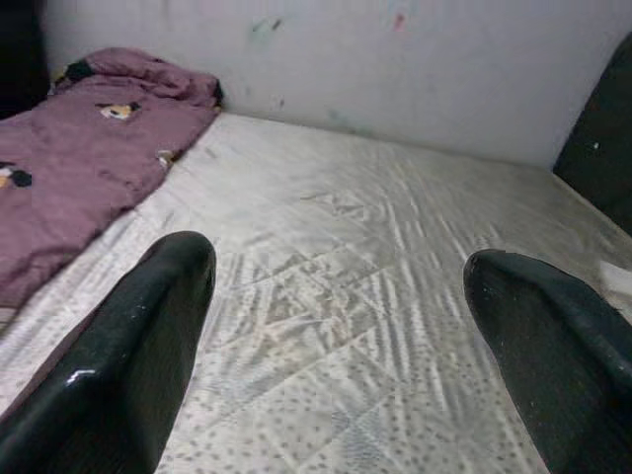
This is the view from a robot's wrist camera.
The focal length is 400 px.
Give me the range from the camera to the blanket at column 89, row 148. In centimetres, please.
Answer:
92.0 centimetres
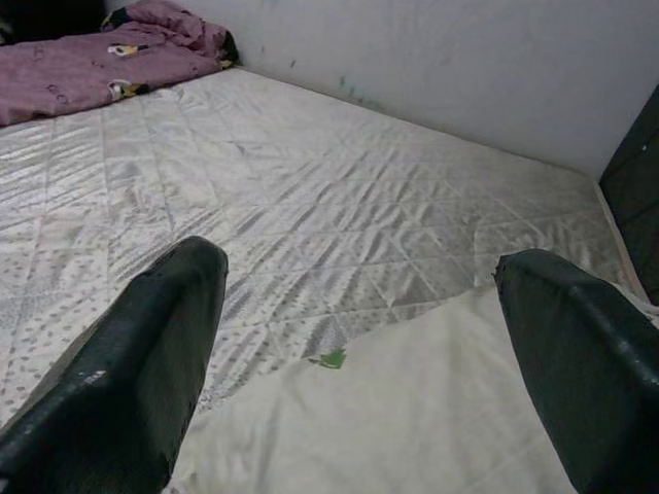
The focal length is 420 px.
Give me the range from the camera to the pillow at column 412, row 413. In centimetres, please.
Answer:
32.7 centimetres
